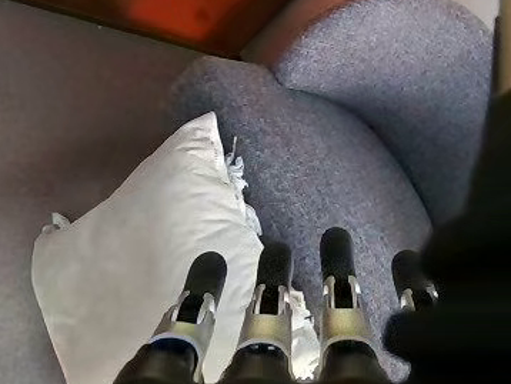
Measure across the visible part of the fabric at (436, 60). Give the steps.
Actual span ≈ 37.7 cm
Edge pixels: (374, 129), (476, 17)
Span in the image = √((476 - 374)² + (129 - 17)²) = 151 px
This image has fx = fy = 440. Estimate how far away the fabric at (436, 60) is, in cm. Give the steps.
Depth = focal length · actual span / span in the image = 440 · 37.7 / 151 = 109.9 cm
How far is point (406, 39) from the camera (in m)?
1.034
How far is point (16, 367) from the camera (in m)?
0.660
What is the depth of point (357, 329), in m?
0.110
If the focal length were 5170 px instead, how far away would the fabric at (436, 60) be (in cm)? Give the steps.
Depth = focal length · actual span / span in the image = 5170 · 37.7 / 151 = 1290.8 cm
